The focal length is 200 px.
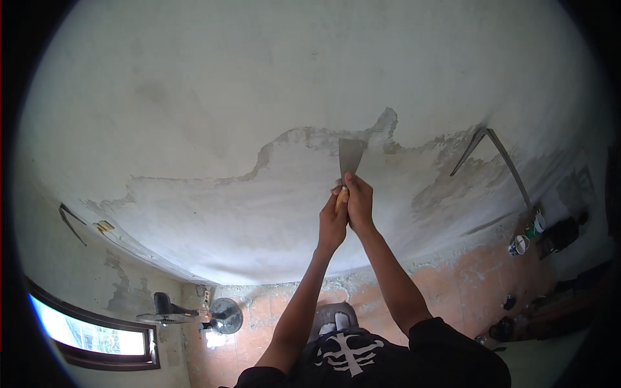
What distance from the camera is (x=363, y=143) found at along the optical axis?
425 mm

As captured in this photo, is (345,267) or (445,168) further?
(345,267)

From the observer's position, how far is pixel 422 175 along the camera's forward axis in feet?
1.89

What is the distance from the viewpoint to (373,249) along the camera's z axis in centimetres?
38.6

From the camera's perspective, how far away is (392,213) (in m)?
0.77

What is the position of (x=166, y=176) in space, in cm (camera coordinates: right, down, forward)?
(-38.8, -3.7, 39.8)

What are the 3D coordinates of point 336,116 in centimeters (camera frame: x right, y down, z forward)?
(3.6, -14.1, 35.9)

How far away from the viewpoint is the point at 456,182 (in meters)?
0.66

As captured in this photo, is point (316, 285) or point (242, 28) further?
point (316, 285)

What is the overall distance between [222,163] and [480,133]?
2.268 ft

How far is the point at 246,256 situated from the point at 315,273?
692 millimetres

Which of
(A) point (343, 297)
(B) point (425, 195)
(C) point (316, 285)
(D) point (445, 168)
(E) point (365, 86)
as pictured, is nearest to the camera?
(E) point (365, 86)

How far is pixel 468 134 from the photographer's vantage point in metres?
0.43

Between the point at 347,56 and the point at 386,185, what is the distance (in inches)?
16.59

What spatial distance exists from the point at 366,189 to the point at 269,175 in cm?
22.9

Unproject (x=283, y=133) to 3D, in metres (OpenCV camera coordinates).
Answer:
(-0.067, -0.111, 0.373)

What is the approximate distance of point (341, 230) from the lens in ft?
1.31

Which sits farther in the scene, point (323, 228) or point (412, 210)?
point (412, 210)

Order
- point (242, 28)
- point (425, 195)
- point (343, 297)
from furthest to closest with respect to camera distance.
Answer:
point (343, 297) → point (425, 195) → point (242, 28)

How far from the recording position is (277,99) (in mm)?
308

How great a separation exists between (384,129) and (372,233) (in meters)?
0.22

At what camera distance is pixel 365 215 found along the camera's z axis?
0.40 m

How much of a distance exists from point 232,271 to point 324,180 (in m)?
1.06
